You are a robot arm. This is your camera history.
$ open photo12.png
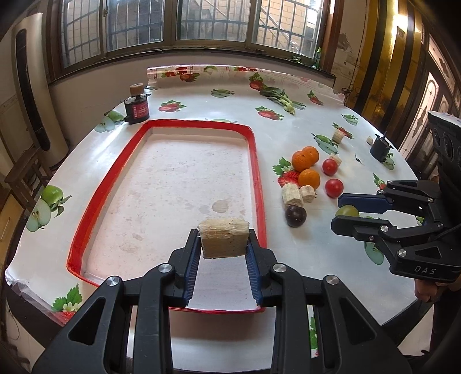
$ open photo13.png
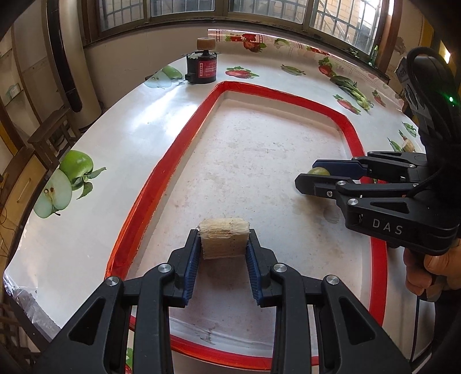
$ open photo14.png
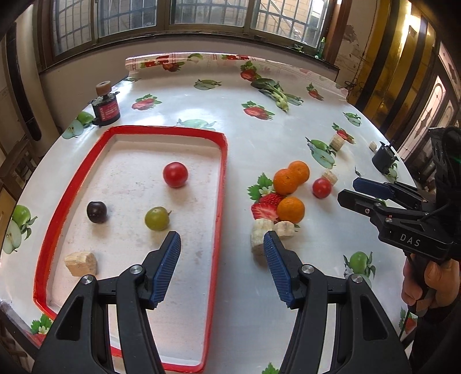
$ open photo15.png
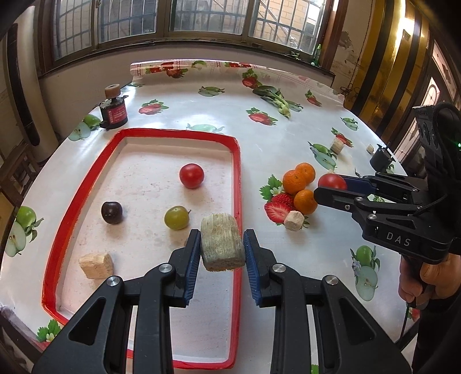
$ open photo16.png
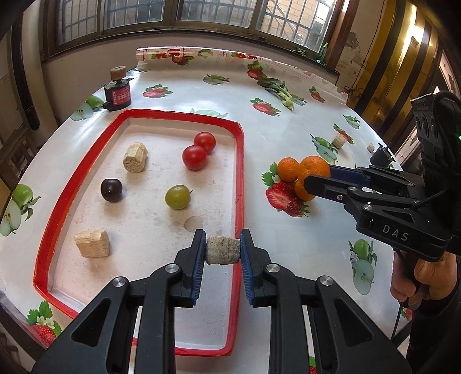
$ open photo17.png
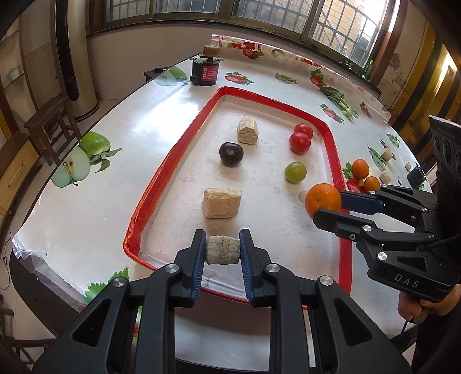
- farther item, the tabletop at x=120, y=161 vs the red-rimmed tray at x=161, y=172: The tabletop
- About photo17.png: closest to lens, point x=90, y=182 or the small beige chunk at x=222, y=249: The small beige chunk at x=222, y=249
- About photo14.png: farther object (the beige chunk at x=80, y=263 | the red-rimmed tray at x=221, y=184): The red-rimmed tray
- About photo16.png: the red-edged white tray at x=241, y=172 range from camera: 21.0 centimetres
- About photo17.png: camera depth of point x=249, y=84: 37.3 centimetres
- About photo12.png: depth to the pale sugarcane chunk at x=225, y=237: 10.2 centimetres
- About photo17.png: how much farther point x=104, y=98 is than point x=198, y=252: 142.5 centimetres
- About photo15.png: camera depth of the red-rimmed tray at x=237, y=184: 22.4 centimetres
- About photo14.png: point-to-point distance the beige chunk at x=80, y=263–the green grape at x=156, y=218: 9.8 centimetres
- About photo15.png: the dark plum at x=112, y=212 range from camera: 17.3 centimetres
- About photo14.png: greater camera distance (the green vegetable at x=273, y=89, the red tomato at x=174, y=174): The green vegetable
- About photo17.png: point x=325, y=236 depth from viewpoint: 17.5 centimetres
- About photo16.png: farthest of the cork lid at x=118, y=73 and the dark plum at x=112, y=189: The cork lid
